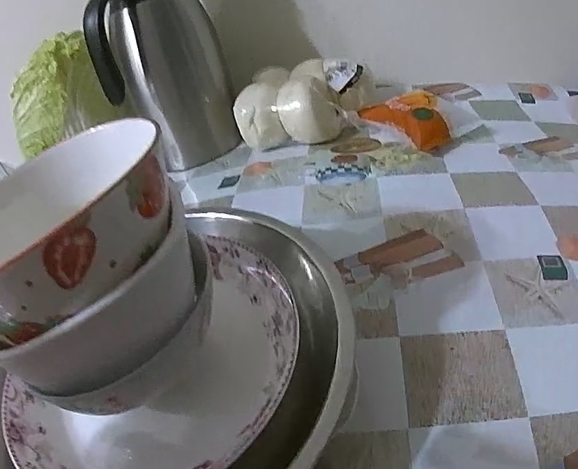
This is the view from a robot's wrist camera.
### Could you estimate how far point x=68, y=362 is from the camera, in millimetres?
Roughly 138 millimetres.

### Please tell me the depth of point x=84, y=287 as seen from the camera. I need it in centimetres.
13.0 centimetres or so.

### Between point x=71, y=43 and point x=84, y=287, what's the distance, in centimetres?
They're about 47.1 centimetres apart.

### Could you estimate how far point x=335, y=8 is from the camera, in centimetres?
Maybe 51.2 centimetres.

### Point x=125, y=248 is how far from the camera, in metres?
It's 0.140 metres away.

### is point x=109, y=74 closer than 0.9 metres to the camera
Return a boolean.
true

